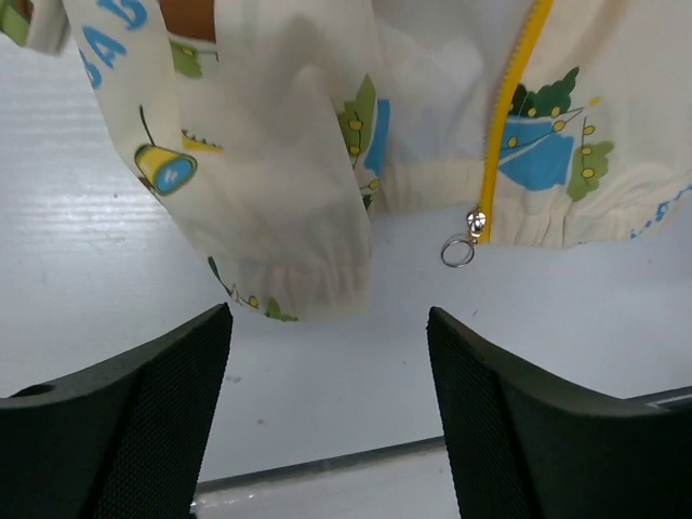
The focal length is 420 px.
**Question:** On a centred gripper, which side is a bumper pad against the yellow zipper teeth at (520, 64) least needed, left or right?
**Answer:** Left.

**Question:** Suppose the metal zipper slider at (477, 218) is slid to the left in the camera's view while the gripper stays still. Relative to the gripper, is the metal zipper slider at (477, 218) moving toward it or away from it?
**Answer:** Toward it.

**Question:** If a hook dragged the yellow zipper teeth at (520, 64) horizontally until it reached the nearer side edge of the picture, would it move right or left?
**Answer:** Right.

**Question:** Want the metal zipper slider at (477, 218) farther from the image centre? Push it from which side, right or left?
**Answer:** Left.

